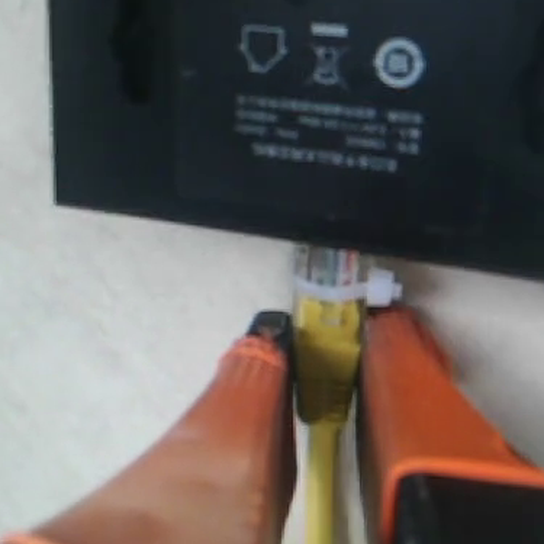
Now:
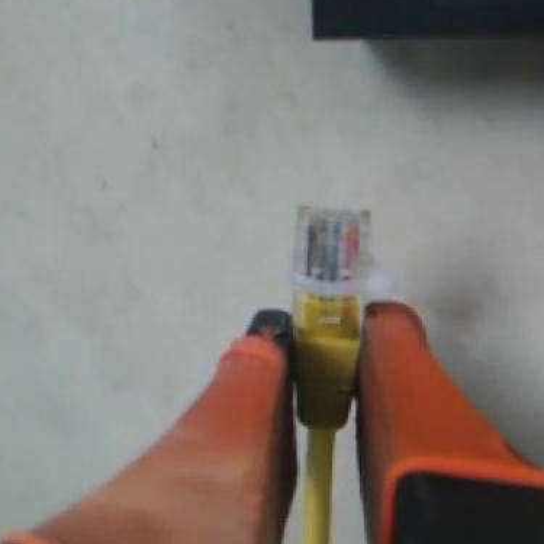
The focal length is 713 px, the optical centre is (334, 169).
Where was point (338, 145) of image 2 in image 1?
[78, 450]
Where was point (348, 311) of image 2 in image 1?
moved
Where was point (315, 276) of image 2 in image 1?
moved
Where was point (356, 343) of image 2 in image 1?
moved
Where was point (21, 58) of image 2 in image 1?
out of view
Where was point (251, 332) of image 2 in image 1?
on the gripper
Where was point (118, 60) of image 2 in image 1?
out of view
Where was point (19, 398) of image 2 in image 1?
out of view
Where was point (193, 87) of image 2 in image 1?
out of view
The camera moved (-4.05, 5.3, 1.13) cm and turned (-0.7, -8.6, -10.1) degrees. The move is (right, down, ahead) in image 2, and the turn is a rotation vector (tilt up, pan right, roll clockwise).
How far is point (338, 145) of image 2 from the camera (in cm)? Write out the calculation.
In image 1: (78, 450)
Lens distortion: small
Without the rotation = (78, 450) rotated by (0.7, 8.6, 10.1) degrees = (152, 390)
Shift in y = 390 - 145 = 245 px
Pixels from centre = 390 - 169 = 221 px
Depth = (focal length * move down - pixels from centre * move ahead) / shift = (713 * 5.3 - 221 * 1.13) / 245 = (3778.9 - 249.73) / 245 = 3529.17 / 245 = 14.4 cm
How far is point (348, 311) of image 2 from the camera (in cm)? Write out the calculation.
In image 1: it moved, so can't triangulate
Estimated depth ≈ 10.9 cm
